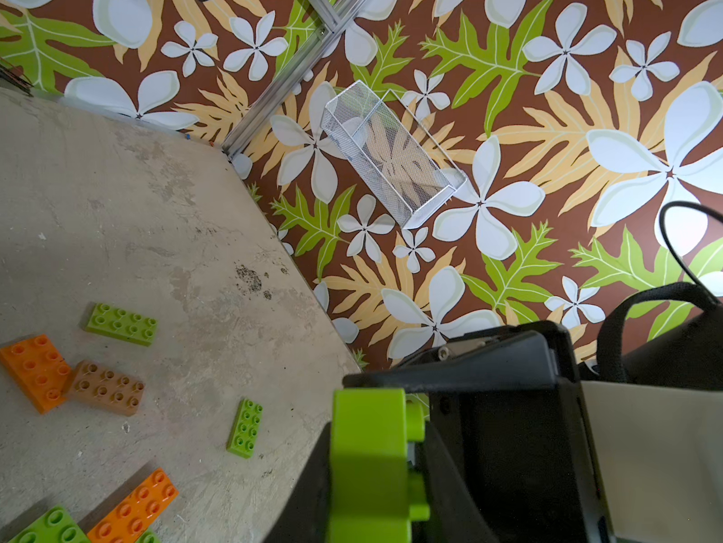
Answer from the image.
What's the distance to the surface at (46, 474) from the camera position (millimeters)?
273 mm.
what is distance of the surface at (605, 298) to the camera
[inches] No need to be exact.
22 in.
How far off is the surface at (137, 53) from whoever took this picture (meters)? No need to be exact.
0.53 m.
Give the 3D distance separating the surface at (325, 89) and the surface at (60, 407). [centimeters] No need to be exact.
71 cm.
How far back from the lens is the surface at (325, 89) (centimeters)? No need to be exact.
73 cm.
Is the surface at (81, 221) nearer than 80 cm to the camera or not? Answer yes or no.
Yes.
